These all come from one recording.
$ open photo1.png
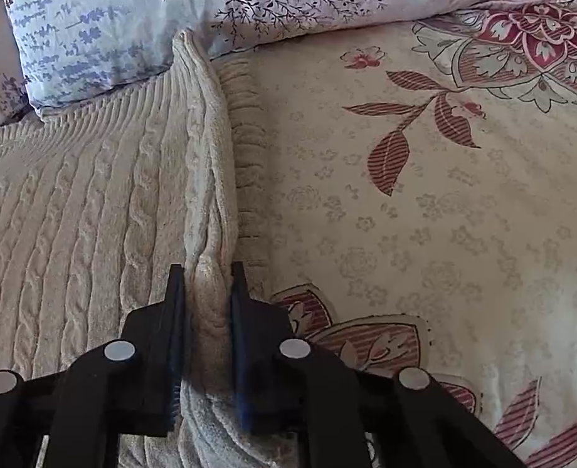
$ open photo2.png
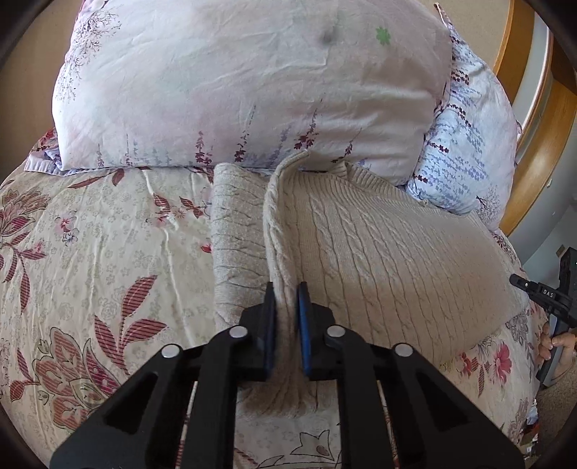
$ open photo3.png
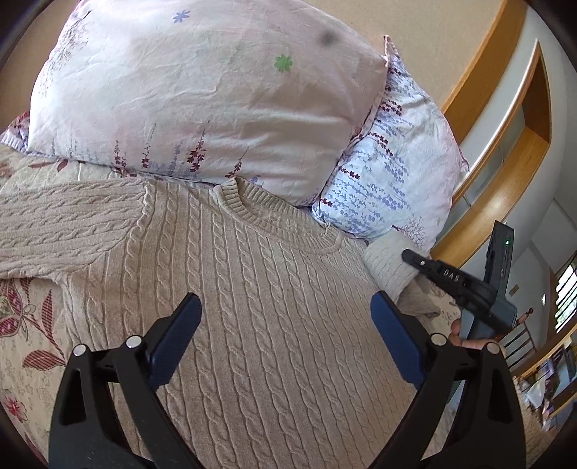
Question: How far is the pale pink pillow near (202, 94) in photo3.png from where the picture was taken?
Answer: 18.4 centimetres

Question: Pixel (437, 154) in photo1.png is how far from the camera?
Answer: 16.6 centimetres

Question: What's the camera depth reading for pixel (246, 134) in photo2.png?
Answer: 18.2 centimetres

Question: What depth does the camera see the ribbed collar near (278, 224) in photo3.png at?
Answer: 32.0 centimetres

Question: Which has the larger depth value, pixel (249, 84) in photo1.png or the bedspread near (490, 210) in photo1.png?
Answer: pixel (249, 84) in photo1.png

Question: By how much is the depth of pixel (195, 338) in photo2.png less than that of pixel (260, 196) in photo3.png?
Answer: 20.5 centimetres

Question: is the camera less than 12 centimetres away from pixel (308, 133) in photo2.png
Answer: no

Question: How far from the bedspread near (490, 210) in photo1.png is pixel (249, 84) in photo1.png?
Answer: 14.8 centimetres

